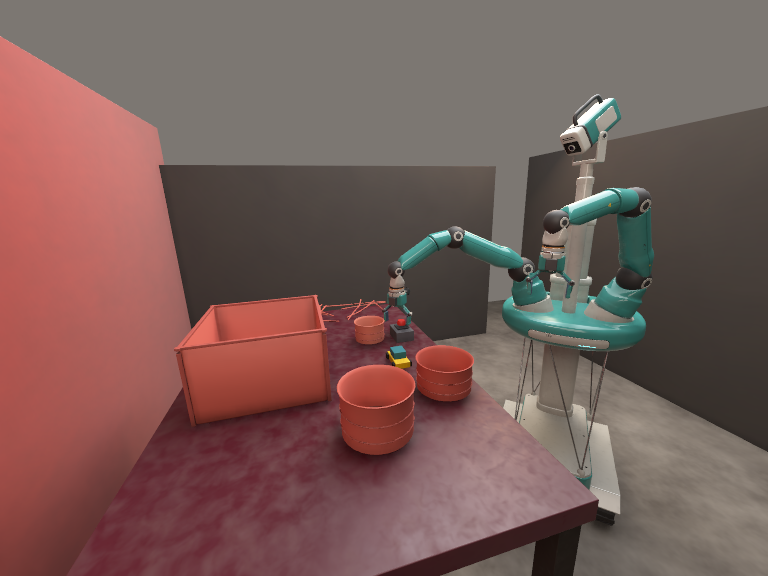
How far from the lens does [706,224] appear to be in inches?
69.70

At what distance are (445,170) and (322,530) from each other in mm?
2631

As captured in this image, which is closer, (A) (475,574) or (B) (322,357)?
(B) (322,357)

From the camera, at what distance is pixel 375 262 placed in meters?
2.693

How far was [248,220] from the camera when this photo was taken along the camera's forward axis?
7.697ft

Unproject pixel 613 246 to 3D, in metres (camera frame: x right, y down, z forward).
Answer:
(1.690, -0.306, 2.303)

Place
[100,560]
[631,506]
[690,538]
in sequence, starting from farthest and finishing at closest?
[631,506] → [690,538] → [100,560]

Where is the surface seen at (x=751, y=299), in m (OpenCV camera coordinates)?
(1.906, 0.060, 1.623)

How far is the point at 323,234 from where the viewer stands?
99.17 inches

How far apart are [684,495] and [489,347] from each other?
1.572 meters

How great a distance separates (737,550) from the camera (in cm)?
117.5

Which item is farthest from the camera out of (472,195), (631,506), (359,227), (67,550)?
(472,195)

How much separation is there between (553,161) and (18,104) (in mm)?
3242

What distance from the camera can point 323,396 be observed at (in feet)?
2.959

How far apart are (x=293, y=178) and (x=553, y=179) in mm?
2226

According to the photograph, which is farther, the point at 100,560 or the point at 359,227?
the point at 359,227

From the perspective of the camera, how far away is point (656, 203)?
6.574 feet

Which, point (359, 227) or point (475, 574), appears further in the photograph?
point (359, 227)

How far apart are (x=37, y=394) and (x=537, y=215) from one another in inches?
134.61

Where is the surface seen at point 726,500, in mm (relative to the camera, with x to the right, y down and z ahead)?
(1498, 930, 1369)

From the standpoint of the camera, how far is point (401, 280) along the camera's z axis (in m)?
1.277

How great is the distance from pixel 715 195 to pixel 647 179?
1.283ft

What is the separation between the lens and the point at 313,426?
2.648 ft
